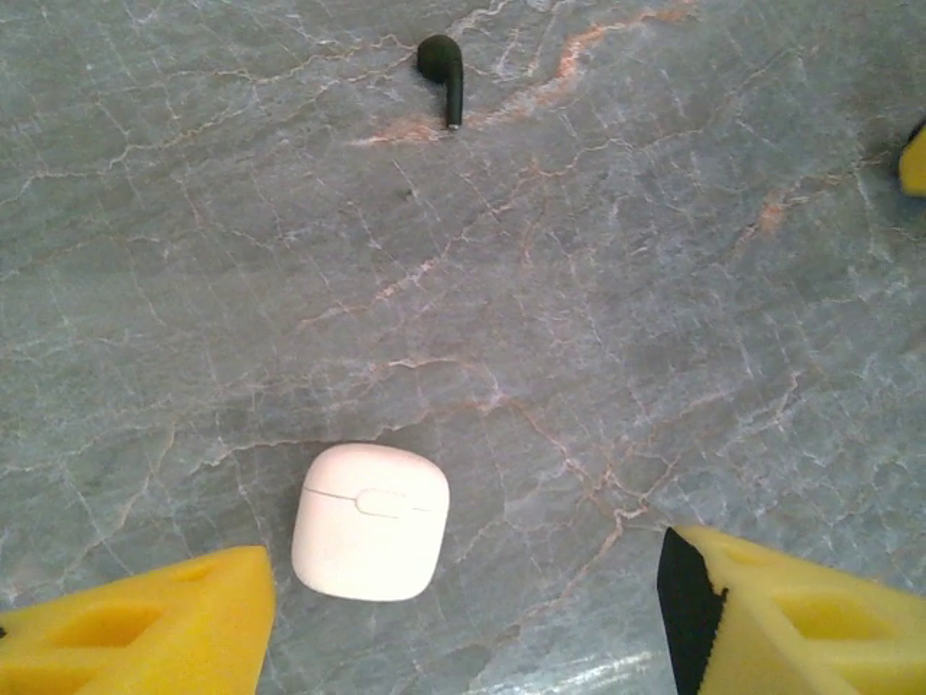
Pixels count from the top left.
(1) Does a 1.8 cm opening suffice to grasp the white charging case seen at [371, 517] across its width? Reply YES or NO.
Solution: NO
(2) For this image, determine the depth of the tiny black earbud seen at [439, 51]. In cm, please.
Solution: 20.3 cm
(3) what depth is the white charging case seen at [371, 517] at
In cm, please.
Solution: 16.6 cm
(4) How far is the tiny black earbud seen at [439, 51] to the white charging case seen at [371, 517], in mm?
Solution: 161 mm
